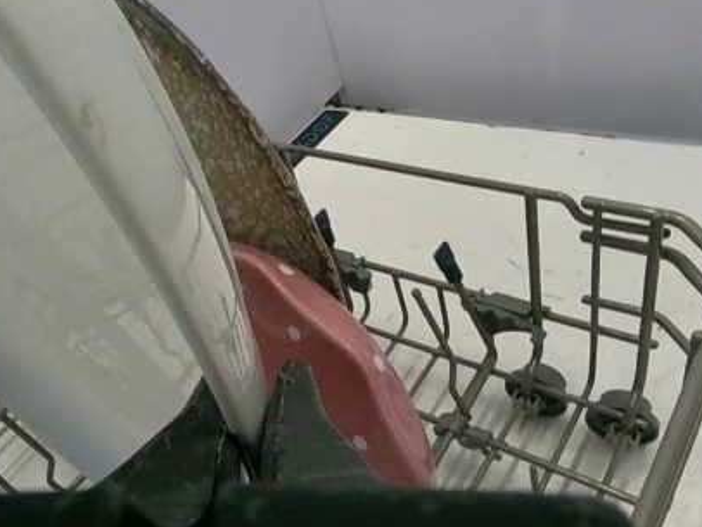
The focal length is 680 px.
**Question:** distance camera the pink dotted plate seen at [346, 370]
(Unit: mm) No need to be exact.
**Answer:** Estimated at 232 mm.

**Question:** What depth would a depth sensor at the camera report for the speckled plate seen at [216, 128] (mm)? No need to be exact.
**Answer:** 258 mm.

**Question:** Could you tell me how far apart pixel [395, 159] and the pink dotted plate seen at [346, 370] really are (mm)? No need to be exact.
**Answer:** Approximately 431 mm.

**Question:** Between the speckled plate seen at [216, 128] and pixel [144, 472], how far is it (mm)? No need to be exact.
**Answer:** Roughly 197 mm in a straight line.

